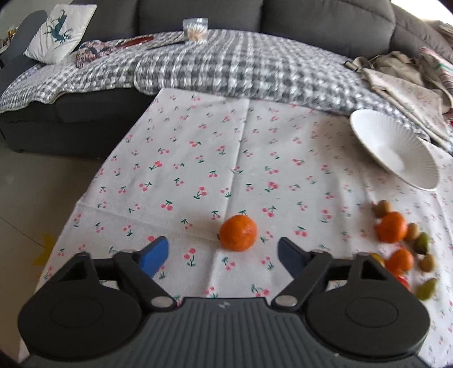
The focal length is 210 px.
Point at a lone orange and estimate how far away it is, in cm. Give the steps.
Location: (238, 232)
Edges: (218, 233), (257, 233)
Apparent span = 257 - 218 = 39 px
True span ≈ 3.7 cm
Distance = focal length · true span / apparent span = 210 · 3.7 / 39 = 19.9 cm
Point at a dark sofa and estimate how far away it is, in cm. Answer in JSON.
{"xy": [198, 11], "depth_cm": 65.1}
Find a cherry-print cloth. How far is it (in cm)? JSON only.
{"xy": [198, 158], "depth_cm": 28.7}
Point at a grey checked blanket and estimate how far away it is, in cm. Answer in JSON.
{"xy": [226, 65], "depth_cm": 38.2}
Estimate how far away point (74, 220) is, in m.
0.22
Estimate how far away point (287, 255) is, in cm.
11.8
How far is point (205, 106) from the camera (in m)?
0.38
